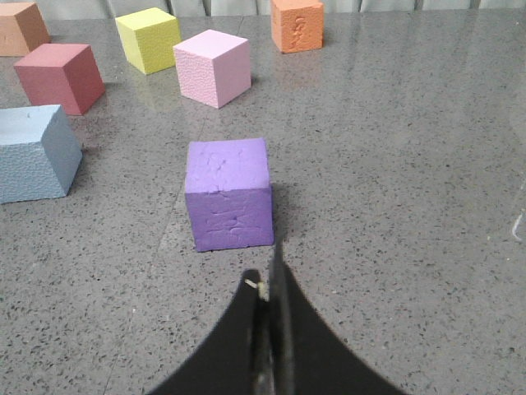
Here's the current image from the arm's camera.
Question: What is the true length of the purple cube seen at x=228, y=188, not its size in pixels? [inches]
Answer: 3 inches

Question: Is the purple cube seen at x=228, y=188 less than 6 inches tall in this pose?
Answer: yes

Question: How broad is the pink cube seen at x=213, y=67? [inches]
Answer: 3 inches

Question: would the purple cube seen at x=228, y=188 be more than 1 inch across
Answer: yes

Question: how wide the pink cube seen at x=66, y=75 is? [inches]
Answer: 3 inches

